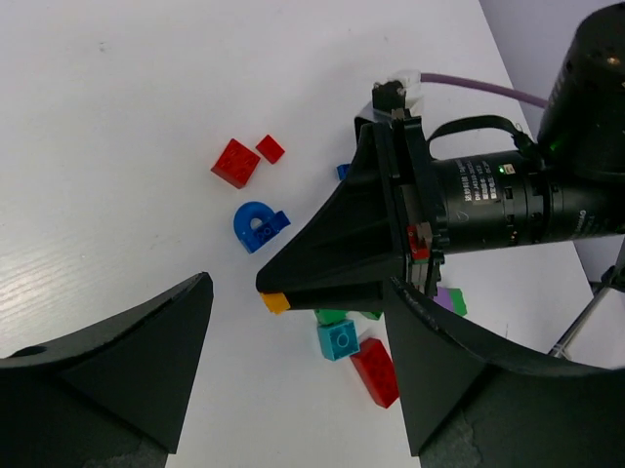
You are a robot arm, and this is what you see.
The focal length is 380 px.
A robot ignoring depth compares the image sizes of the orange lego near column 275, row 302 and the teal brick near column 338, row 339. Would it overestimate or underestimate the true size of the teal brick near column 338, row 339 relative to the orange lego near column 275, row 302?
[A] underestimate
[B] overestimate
[A] underestimate
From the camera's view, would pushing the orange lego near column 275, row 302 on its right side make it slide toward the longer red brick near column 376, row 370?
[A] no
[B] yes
[A] no
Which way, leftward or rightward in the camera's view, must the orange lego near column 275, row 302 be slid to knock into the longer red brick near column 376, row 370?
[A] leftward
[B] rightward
[B] rightward
